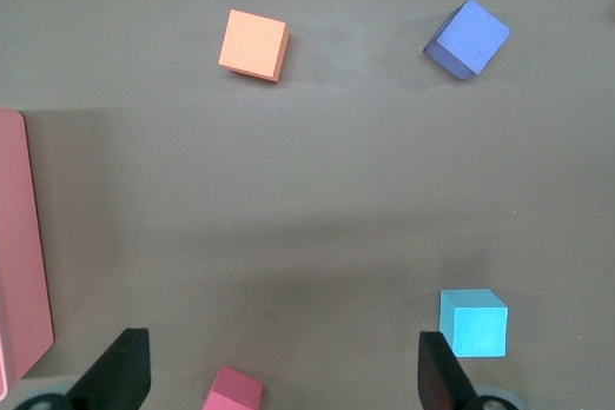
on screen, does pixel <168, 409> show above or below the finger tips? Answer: Below
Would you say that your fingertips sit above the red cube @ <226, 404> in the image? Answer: Yes
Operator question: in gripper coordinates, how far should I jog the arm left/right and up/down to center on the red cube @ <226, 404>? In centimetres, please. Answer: Left by 9.2 centimetres, then down by 24.0 centimetres
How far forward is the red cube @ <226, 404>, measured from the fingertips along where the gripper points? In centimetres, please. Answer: Roughly 33.9 centimetres
